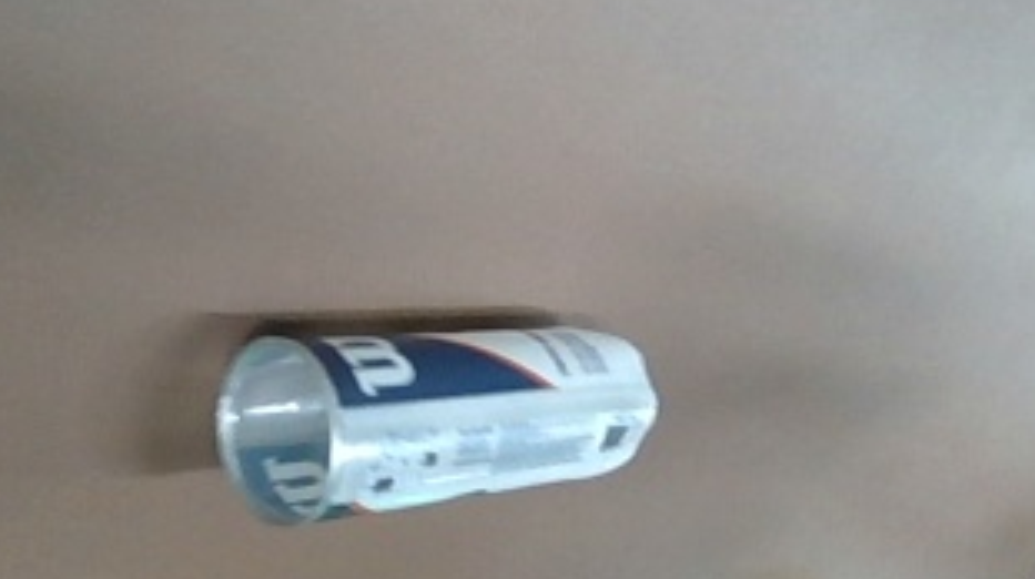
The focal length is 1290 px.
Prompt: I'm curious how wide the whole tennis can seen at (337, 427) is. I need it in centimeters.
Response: 6.9cm

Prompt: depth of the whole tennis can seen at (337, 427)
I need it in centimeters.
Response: 48.4cm

